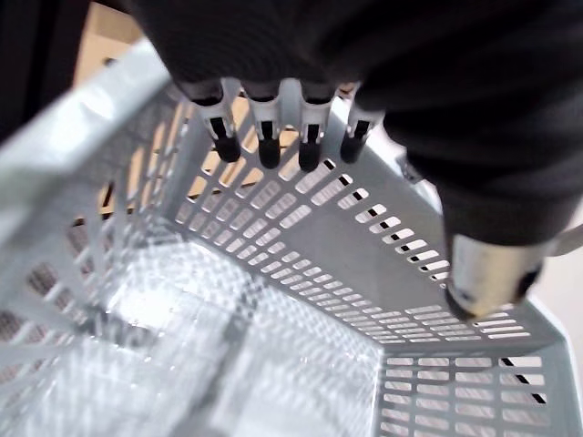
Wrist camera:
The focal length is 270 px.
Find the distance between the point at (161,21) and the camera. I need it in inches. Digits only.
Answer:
2.4
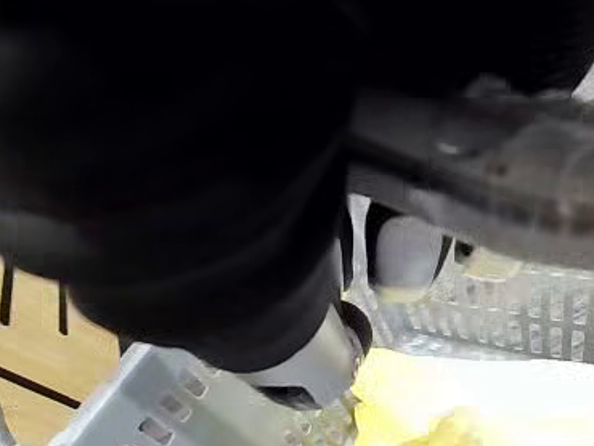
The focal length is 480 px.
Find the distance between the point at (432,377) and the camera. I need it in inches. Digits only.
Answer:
12.1
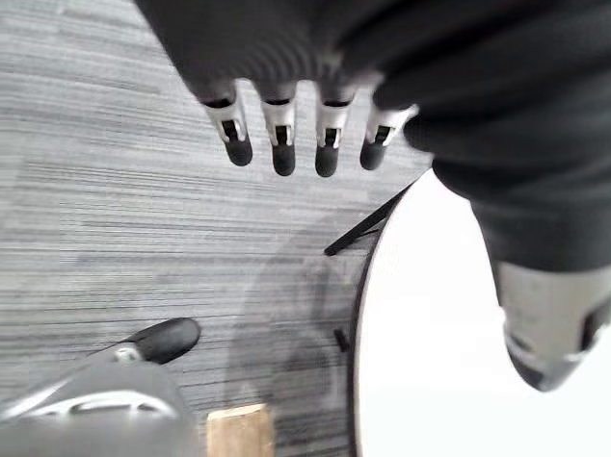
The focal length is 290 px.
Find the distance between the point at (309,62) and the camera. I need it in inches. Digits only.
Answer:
2.8
